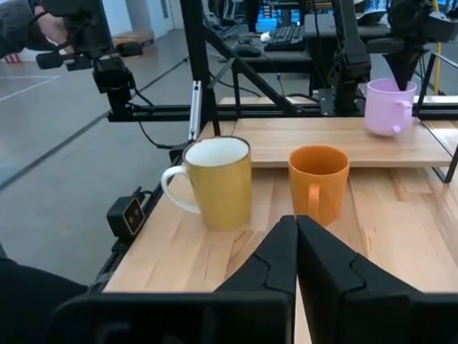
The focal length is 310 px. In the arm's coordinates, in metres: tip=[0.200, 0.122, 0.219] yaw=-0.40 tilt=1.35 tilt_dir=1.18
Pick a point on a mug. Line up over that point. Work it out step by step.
Mug: pixel (216, 167)
Spot straight below the gripper: below the picture
Gap right in the picture ~ -0.085 m
Gap up in the picture ~ 0.264 m
Picture right, in the arm's axes = (cos(yaw), sin(yaw)) = (cos(-0.40), sin(-0.40)) = (0.921, -0.389)
Picture up, in the arm's axes = (-sin(yaw), cos(yaw)) = (0.389, 0.921)
Move = gap right * picture right + gap up * picture up = -0.085 * (0.921, -0.389) + 0.264 * (0.389, 0.921) = (0.024, 0.276) m
Goal = tip + move = (0.200, 0.122) + (0.024, 0.276) = (0.224, 0.398) m
Distance to move = sqrt(0.024**2 + 0.276**2) = 0.277 m
Lined up before the move (within 0.02 m)? 0.277 >= 0.02, so no
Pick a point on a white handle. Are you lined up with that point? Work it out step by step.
White handle: pixel (177, 170)
Spot straight below the gripper: below the picture
Gap right in the picture ~ -0.143 m
Gap up in the picture ~ 0.282 m
Picture right, in the arm's axes = (cos(yaw), sin(yaw)) = (cos(-0.40), sin(-0.40)) = (0.921, -0.389)
Picture up, in the arm's axes = (-sin(yaw), cos(yaw)) = (0.389, 0.921)
Move = gap right * picture right + gap up * picture up = -0.143 * (0.921, -0.389) + 0.282 * (0.389, 0.921) = (-0.022, 0.315) m
Goal = tip + move = (0.200, 0.122) + (-0.022, 0.315) = (0.178, 0.437) m
Distance to move = sqrt((-0.022)**2 + 0.315**2) = 0.316 m
Lined up (within 0.02 m)? 0.316 >= 0.02, so no
